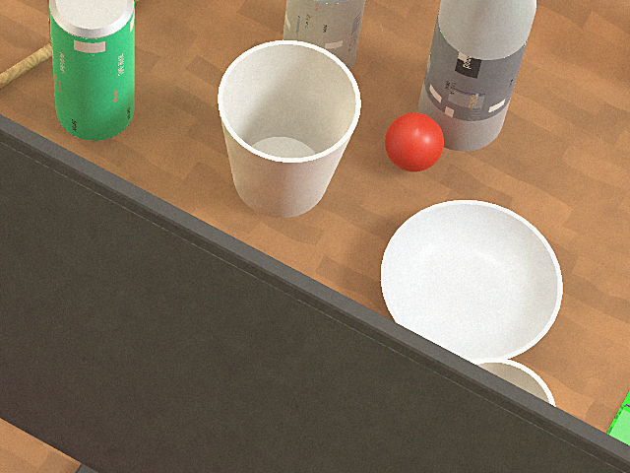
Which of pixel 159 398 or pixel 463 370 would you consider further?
pixel 159 398

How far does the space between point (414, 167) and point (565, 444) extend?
55.2cm

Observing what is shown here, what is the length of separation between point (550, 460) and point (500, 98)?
0.532 meters

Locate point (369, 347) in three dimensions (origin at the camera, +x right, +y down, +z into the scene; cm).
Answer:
(2.3, 4.8, 92.3)

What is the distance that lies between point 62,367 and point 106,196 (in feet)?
0.697

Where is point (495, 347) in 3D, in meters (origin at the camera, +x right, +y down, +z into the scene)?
(0.117, 0.072, 1.390)

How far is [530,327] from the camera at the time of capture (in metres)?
1.395

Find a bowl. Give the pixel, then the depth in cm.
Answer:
(472, 279), 141.9 cm

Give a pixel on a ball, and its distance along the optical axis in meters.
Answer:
[413,142], 1.427 meters

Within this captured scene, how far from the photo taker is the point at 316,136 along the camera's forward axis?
144.4cm

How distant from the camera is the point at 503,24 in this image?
134.1cm

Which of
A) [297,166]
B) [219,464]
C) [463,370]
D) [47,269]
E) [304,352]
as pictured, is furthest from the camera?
[297,166]

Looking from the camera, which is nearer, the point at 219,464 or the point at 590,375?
the point at 219,464

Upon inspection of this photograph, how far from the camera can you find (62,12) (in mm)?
1339

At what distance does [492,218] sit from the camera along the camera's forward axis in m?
1.425

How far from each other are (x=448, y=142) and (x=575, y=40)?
0.432ft

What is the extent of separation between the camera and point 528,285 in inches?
55.73

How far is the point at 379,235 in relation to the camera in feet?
4.705

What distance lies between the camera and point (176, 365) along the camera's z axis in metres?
1.047
